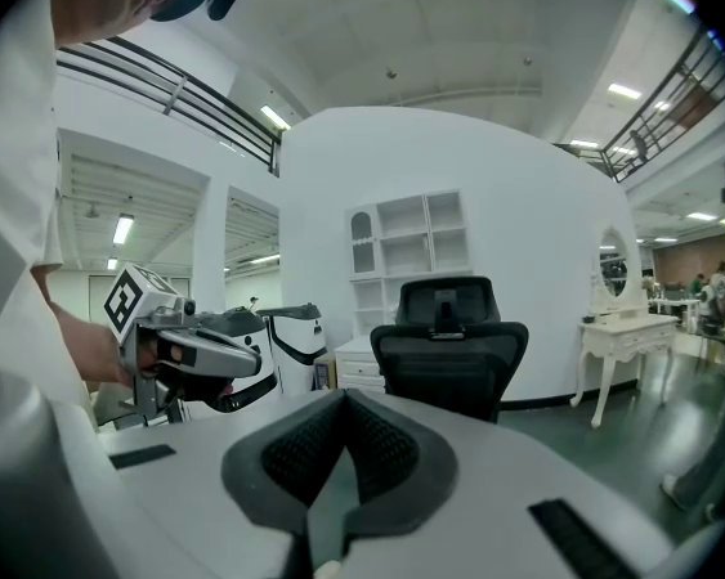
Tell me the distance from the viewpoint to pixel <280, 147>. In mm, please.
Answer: Somewhere near 2455mm.
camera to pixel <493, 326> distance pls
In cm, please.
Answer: Somewhere near 50.5cm.
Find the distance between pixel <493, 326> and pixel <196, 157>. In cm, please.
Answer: Around 243.8cm, point to point.
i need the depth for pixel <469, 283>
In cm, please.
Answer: The depth is 56.4cm.
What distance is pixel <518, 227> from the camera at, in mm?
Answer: Depth: 1299mm.
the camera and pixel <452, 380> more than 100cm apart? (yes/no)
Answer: No.
